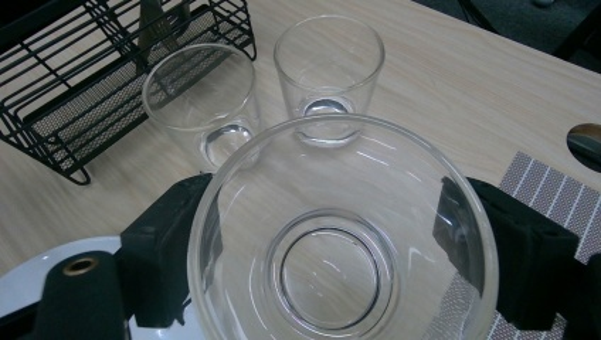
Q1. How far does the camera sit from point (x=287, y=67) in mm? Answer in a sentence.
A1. In this image, the depth of point (x=287, y=67) is roughly 234 mm.

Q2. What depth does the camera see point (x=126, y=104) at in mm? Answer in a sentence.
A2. Relative to the camera, point (x=126, y=104) sits at a depth of 296 mm.

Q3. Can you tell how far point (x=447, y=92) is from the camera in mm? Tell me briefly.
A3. The distance from the camera to point (x=447, y=92) is 289 mm.

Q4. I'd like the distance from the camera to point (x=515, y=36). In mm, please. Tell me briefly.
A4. The camera's distance to point (x=515, y=36) comes out to 1189 mm.

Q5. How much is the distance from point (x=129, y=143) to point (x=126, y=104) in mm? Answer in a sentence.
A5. The actual distance between point (x=129, y=143) and point (x=126, y=104) is close to 43 mm.

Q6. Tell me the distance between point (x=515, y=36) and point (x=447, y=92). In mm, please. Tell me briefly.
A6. The distance from point (x=515, y=36) to point (x=447, y=92) is 1225 mm.

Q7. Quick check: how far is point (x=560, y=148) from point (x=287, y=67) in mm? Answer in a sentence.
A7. A straight line from point (x=560, y=148) to point (x=287, y=67) would be 237 mm long.

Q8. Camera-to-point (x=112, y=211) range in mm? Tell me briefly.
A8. The distance from the camera to point (x=112, y=211) is 251 mm.

